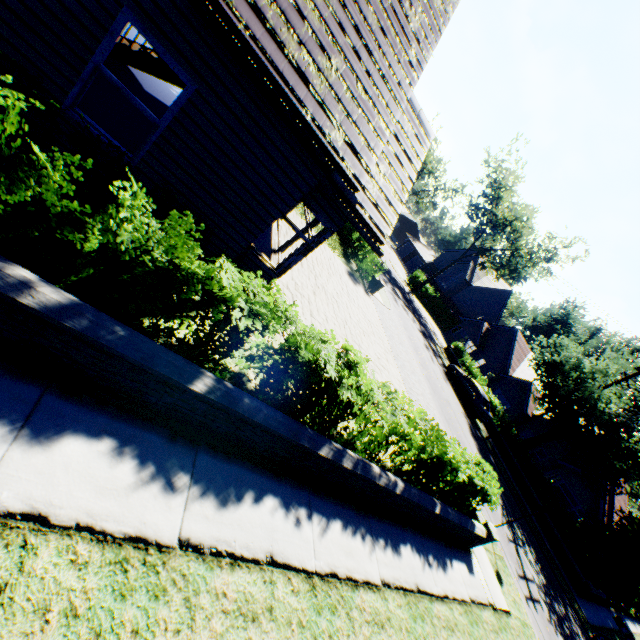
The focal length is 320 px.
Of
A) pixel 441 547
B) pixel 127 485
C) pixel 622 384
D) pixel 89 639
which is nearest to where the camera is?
pixel 89 639

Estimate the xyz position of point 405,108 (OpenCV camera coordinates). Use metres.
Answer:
(1.80, -4.45, 6.73)

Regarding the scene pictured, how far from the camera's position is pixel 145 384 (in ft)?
12.1

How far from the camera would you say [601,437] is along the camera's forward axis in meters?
21.9

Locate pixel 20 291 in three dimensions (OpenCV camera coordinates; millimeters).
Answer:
(-2640, -251, 2820)

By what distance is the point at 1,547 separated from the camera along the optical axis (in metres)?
2.39

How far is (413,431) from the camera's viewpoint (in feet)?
20.8

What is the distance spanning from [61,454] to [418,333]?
25.4 metres

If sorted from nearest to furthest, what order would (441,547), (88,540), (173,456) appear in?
(88,540) < (173,456) < (441,547)

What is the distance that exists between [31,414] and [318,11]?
6.30 m

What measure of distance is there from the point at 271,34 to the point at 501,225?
146 ft

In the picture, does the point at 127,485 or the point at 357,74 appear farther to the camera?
the point at 357,74

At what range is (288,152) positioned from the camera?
5.04 metres

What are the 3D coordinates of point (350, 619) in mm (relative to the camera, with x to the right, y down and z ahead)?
(436, 4278, 4570)

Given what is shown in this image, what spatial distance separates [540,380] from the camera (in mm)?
24781

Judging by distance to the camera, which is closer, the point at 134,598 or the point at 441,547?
the point at 134,598

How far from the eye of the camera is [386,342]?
52.0 ft

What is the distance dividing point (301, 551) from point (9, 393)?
403cm

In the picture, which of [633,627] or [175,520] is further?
[633,627]

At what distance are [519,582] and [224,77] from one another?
1703 centimetres

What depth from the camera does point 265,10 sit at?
4129 millimetres

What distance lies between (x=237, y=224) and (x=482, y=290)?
50.4 m

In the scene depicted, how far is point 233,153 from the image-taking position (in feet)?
16.3
